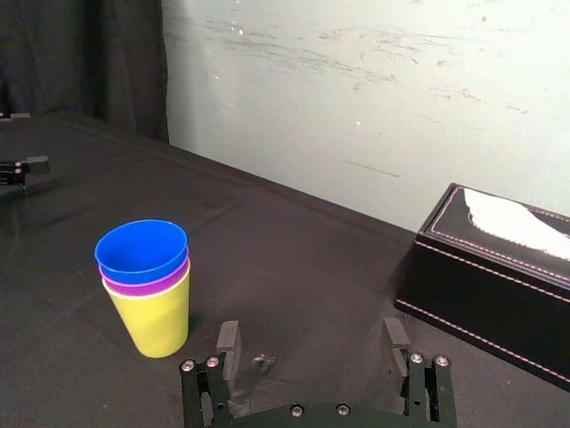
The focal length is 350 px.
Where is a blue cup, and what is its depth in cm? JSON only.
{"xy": [141, 251], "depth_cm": 28.8}
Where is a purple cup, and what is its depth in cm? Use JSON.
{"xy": [135, 290], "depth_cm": 24.1}
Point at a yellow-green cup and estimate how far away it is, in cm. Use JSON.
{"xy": [155, 318], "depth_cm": 26.1}
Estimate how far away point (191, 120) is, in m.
1.018
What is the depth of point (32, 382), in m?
0.272
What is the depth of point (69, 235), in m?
0.428
